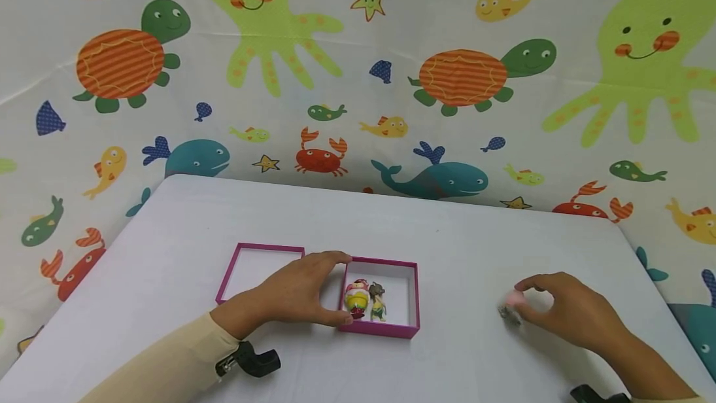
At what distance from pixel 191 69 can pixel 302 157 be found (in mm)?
305

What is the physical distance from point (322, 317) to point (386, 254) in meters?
0.217

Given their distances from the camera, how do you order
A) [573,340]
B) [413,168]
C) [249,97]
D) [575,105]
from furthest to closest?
[413,168] → [249,97] → [575,105] → [573,340]

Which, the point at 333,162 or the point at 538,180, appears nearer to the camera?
the point at 538,180

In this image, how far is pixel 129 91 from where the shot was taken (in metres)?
0.538

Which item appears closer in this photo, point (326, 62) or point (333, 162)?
point (326, 62)

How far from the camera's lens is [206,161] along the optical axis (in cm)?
73.1

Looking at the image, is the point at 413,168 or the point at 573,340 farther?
the point at 413,168

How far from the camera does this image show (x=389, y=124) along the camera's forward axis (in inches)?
26.60

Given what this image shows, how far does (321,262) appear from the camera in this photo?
1.462ft

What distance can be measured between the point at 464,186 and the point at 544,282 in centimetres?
34.3

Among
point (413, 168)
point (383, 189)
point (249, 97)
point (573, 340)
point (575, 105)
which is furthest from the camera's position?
point (383, 189)

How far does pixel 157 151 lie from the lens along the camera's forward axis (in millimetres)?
643

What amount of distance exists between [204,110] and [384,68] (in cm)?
38.2

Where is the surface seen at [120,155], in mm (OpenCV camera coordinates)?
(-442, -94, 558)

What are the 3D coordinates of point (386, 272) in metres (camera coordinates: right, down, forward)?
(0.051, 0.141, 0.544)

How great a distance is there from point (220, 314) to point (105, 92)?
0.458m

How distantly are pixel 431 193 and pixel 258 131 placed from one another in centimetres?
46.0

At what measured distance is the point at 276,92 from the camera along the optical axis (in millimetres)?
641

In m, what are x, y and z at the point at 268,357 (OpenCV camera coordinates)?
(-0.114, 0.222, 0.382)

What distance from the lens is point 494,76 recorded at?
0.543 meters

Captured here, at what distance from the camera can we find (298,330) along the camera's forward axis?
18.33 inches

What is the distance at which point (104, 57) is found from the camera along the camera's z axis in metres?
0.480
